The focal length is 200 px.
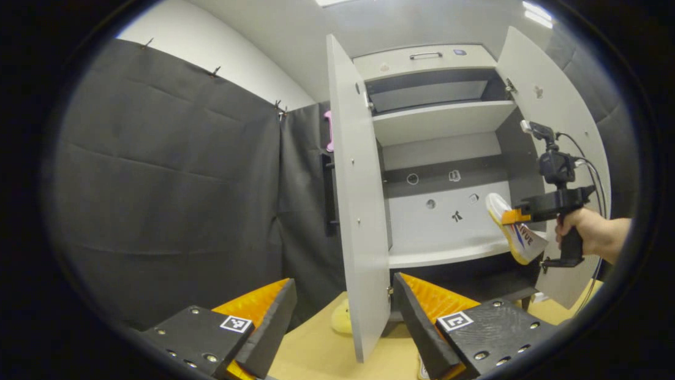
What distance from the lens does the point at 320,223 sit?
108.1 cm

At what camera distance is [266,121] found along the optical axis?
127.7 cm

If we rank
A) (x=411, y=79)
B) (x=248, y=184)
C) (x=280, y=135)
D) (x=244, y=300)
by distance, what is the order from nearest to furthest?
(x=244, y=300) < (x=411, y=79) < (x=248, y=184) < (x=280, y=135)

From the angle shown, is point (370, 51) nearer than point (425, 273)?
Yes

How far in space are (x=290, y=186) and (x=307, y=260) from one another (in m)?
0.517

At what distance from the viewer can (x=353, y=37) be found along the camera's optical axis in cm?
137.0

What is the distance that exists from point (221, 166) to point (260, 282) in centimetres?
73.5

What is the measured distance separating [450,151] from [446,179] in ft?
0.399

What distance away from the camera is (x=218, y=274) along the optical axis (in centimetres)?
72.2

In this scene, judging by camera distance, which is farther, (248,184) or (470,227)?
(248,184)

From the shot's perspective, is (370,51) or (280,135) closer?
(370,51)

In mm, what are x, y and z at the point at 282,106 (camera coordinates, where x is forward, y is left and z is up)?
(1495, 478, 801)

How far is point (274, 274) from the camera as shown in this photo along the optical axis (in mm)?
988

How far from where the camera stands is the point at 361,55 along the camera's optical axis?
1.800 ft

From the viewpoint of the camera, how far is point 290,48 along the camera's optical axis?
1487mm

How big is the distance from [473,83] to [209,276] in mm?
1398

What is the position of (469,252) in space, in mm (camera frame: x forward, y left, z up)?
(429, -362, -202)

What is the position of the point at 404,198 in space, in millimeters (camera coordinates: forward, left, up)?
(690, -246, -36)

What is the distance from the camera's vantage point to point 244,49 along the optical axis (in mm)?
1241

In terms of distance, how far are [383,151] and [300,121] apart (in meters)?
0.861

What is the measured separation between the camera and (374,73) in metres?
0.519

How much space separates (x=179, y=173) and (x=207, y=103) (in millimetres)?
504

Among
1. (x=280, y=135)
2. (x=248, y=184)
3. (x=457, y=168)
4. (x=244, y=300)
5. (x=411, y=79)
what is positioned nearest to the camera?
(x=244, y=300)
